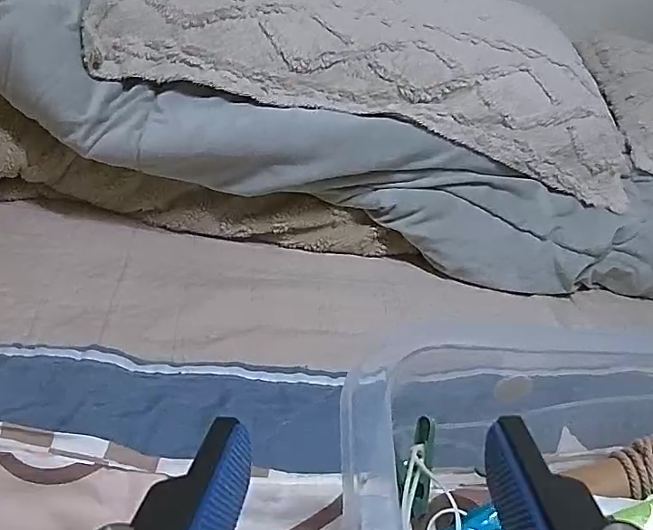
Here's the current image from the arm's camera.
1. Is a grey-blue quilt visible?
yes
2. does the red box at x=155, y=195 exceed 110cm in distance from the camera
not in frame
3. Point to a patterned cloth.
x=52, y=485
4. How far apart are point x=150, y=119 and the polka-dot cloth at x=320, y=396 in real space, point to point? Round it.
no polka-dot cloth visible
